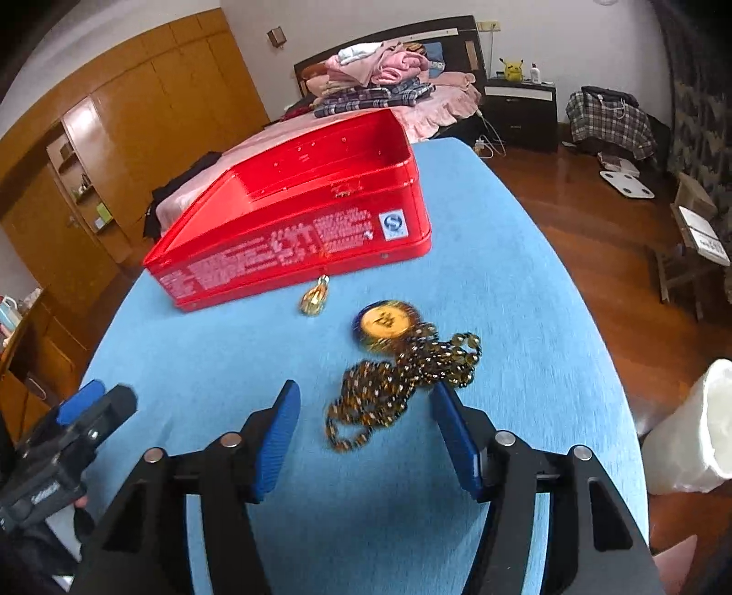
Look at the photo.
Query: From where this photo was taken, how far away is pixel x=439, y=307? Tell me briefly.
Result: Looking through the camera, pixel x=439, y=307 is about 154 mm away.
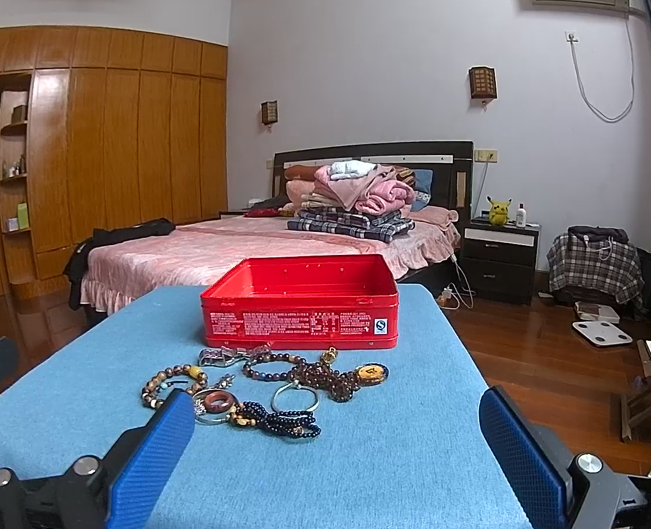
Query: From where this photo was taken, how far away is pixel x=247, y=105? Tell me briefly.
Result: Looking through the camera, pixel x=247, y=105 is about 3626 mm away.
